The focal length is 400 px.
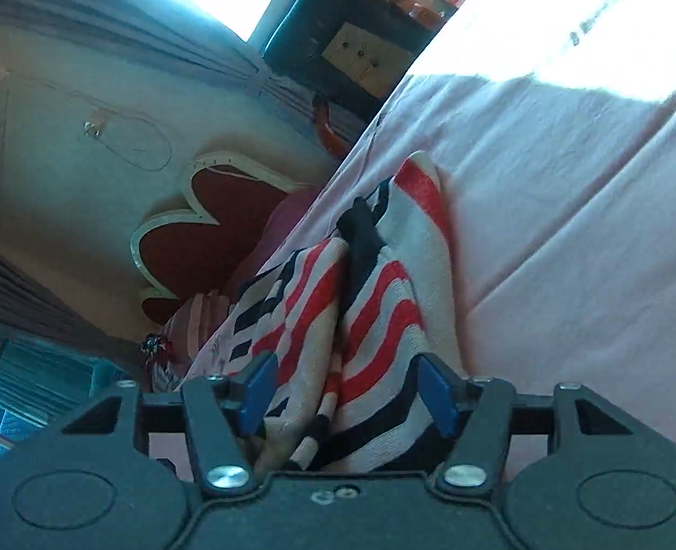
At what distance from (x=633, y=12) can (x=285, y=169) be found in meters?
1.766

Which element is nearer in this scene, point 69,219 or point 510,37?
point 510,37

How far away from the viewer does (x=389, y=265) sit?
0.247m

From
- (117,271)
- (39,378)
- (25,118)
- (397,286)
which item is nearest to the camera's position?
(397,286)

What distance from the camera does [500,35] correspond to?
0.255 metres

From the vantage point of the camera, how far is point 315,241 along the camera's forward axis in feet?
1.406

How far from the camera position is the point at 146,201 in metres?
1.961

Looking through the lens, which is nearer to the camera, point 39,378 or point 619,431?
point 619,431

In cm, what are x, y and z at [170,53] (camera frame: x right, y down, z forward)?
(-65.3, -84.7, 129.2)

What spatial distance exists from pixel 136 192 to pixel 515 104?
6.889 feet

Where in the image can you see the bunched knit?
(359, 311)

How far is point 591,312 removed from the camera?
13.5 centimetres

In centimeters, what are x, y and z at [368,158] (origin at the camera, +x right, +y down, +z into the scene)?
(3.0, -11.6, 39.0)

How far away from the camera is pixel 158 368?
197.2cm

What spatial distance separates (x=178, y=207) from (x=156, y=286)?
0.617 meters

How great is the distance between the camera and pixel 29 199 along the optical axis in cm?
192.9

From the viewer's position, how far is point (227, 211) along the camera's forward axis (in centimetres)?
192.9

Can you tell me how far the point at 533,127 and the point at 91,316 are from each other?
9.323 ft
